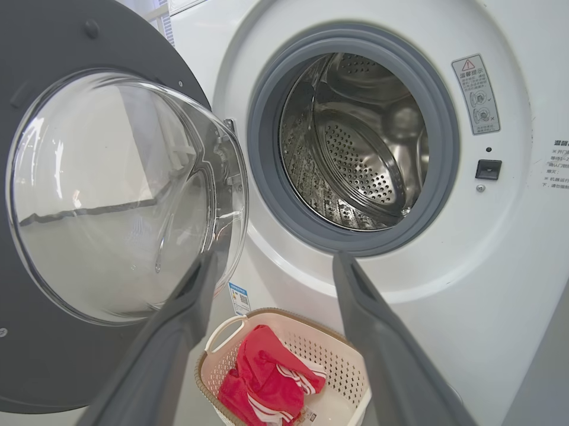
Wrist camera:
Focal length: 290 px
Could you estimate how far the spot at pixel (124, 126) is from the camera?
271 millimetres.
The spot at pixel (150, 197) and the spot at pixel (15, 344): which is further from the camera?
The spot at pixel (150, 197).
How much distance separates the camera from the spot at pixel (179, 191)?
322 millimetres.
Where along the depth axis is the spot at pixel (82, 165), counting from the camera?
241 millimetres.
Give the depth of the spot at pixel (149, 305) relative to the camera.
314 millimetres.
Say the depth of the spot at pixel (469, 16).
276 millimetres.
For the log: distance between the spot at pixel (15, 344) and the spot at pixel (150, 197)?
164 millimetres.
